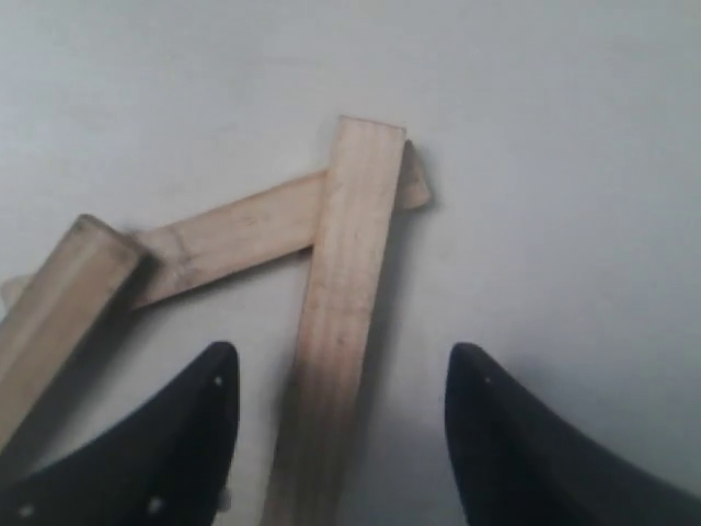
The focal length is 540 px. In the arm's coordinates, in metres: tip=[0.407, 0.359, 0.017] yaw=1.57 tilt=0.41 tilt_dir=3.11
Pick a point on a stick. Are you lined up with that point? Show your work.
Stick: pixel (364, 172)
Where the gripper would land: (345, 375)
Offset right in the image ≈ 0.004 m
Offset up in the image ≈ 0.050 m
Image right, in the arm's axes = (cos(yaw), sin(yaw)) = (cos(1.57), sin(1.57)) = (0.001, 1.000)
Image up, in the arm's axes = (-sin(yaw), cos(yaw)) = (-1.000, 0.001)
Move = offset right × image right + offset up × image up = 0.004 × (0.001, 1.000) + 0.050 × (-1.000, 0.001) = (-0.050, 0.004) m
Target = tip + move = (0.407, 0.359) + (-0.050, 0.004) = (0.357, 0.363) m
Length of the move = √((-0.050)² + 0.004²) = 0.050 m
Lined up (within 0.02 m)? 0.050 ≥ 0.02, so no
